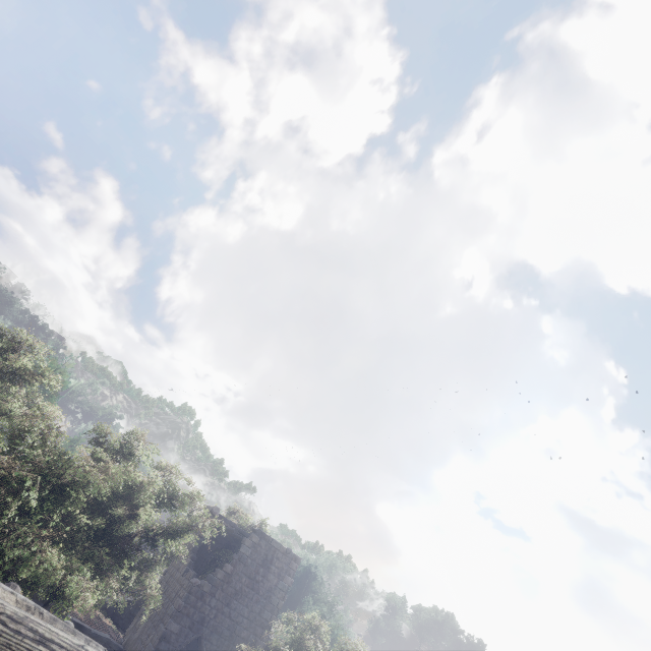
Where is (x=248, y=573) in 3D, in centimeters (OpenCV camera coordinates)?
(-483, 1558, 2047)

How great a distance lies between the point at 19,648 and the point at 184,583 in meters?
21.2

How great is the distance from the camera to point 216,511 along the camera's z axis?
2427 cm

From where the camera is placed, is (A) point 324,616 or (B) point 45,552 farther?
(A) point 324,616

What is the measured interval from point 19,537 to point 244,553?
53.5 ft

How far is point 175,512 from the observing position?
14195mm

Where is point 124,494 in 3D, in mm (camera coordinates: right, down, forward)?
(-7175, 6049, 11625)

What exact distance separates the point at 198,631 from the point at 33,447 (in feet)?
49.1

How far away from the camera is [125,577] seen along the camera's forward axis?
43.0 ft

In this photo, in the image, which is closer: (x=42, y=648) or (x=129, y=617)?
(x=42, y=648)

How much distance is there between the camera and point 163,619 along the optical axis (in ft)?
59.9

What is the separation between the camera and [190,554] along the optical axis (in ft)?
71.3

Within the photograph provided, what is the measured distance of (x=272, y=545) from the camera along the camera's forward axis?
859 inches

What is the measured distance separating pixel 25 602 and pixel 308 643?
55.6 feet

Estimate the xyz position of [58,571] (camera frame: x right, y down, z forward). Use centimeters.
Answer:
(-607, 558, 739)

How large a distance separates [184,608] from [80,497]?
13.8m

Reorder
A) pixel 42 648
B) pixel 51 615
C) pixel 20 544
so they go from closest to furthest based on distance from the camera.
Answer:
pixel 42 648
pixel 51 615
pixel 20 544

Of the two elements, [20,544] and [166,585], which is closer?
[20,544]

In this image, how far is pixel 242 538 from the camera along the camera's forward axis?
22.0m

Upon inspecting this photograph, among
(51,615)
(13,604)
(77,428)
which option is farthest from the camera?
(77,428)

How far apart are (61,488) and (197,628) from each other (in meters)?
15.4

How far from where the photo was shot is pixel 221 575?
64.1 feet

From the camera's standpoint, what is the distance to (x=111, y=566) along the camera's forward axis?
11.5 meters
